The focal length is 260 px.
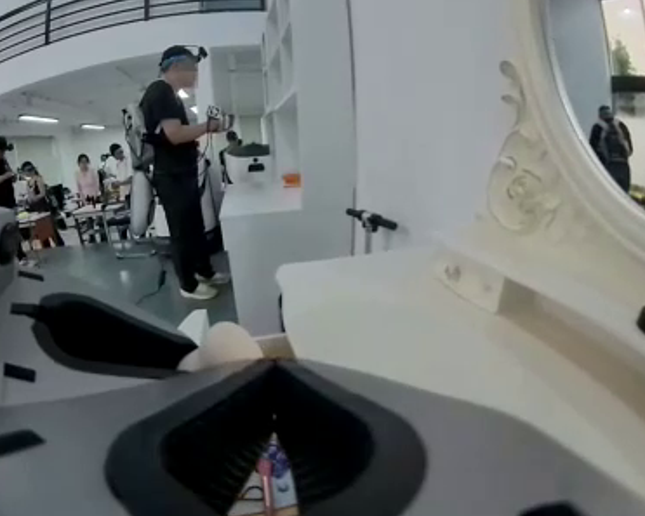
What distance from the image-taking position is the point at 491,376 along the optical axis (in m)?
0.297

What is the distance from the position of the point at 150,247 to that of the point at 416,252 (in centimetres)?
303.4

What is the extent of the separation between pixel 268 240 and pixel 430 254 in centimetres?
71.3

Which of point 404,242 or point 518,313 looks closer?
point 518,313

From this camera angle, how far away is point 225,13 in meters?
2.168

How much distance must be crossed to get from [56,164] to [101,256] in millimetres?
2734

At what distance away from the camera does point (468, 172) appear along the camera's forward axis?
0.555 metres

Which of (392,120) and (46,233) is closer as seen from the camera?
(392,120)

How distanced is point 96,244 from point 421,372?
402.2 cm

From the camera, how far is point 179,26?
208.7 cm

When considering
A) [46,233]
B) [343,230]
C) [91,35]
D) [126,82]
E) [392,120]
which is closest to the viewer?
[392,120]

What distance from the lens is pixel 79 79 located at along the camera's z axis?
214.8 centimetres

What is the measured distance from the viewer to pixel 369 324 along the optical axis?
0.407 meters

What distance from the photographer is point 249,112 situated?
3634 millimetres

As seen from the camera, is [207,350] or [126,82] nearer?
[207,350]

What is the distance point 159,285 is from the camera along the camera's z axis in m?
1.965

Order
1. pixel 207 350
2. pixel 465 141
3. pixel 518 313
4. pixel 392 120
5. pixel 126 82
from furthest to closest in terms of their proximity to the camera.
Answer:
1. pixel 126 82
2. pixel 392 120
3. pixel 465 141
4. pixel 518 313
5. pixel 207 350

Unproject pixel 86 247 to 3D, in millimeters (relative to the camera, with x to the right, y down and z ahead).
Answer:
(-3108, -56, 2654)

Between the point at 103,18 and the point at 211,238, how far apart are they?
10.486ft

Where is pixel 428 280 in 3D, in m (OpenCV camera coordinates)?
(0.211, 0.047, 0.520)

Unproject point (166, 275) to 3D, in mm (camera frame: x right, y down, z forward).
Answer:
(-1424, 189, 2155)

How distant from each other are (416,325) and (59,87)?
5.025 meters

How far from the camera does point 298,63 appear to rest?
0.873 m
